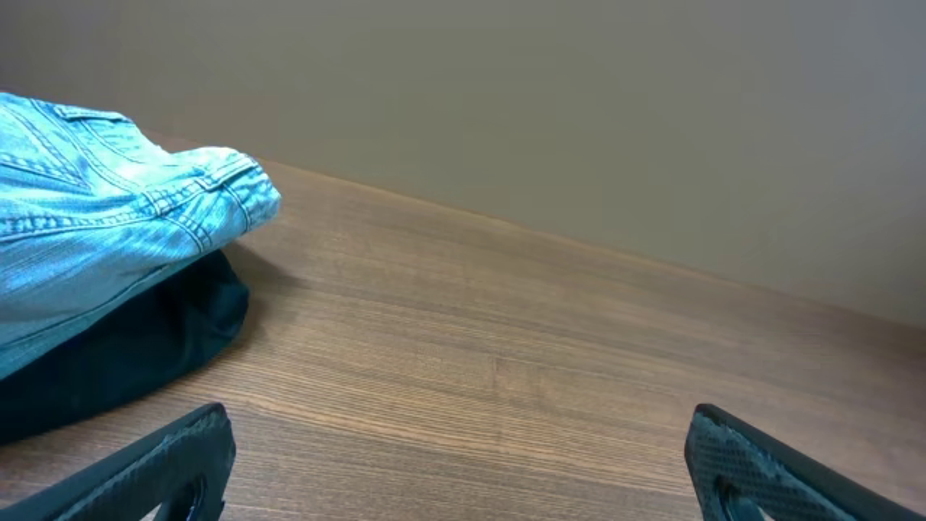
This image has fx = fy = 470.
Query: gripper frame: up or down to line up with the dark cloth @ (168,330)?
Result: It's down.
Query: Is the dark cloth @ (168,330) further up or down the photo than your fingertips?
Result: In the photo, the dark cloth @ (168,330) appears further up.
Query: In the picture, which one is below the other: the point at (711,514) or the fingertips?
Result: In the picture, the point at (711,514) is below the fingertips.
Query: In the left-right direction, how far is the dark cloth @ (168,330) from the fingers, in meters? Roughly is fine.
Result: Something like 0.18 meters left.
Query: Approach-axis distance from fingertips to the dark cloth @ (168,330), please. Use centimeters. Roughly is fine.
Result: That'd be 16 centimeters.
